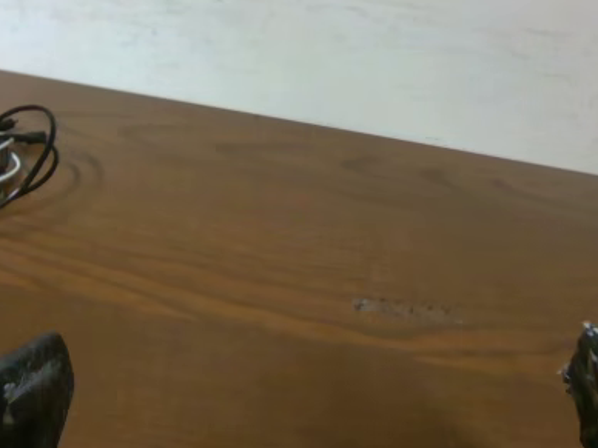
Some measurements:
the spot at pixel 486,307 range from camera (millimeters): 369
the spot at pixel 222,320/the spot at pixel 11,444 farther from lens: spot at pixel 222,320
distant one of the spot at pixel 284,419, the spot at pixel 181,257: spot at pixel 181,257
